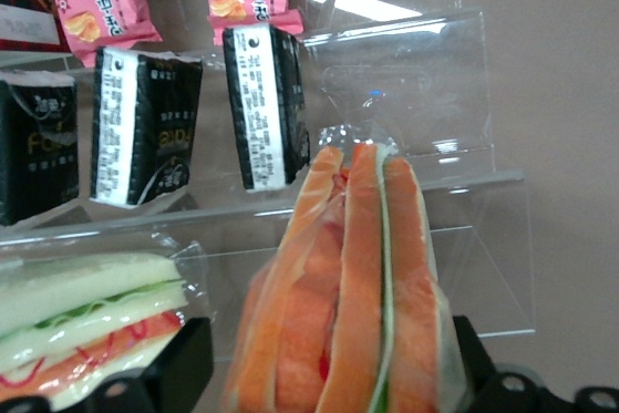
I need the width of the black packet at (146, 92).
Just about 5.0 cm.
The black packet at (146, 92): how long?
About 7.3 cm.
